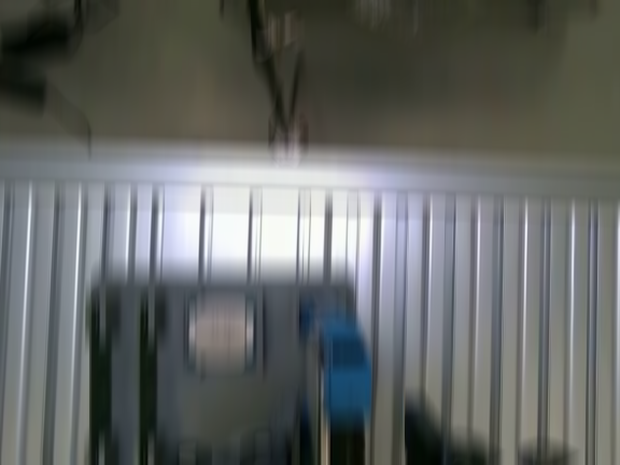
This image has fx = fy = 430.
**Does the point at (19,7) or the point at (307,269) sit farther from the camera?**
the point at (19,7)

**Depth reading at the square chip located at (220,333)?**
0.313m

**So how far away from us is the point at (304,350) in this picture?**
0.326m

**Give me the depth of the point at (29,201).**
0.342m

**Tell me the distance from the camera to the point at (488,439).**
0.330m

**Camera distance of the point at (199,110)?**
1.220m

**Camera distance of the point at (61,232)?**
0.342m

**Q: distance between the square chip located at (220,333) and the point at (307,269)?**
0.082m

